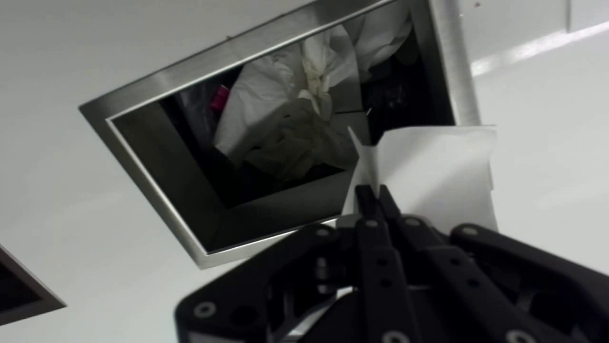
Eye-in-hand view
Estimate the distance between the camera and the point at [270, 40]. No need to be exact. 0.24 metres
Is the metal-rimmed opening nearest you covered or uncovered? Uncovered
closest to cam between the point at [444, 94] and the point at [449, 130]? the point at [449, 130]
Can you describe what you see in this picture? A black gripper holds a white, paper-like sheet beside a metal-rimmed rectangular opening in a glossy pale surface, with crumpled pale material and other items inside the opening.
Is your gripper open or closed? My gripper is closed on a piece of white, paper-like material.
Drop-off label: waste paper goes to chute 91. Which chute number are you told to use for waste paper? Chute 91
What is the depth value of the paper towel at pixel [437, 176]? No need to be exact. 0.17 metres
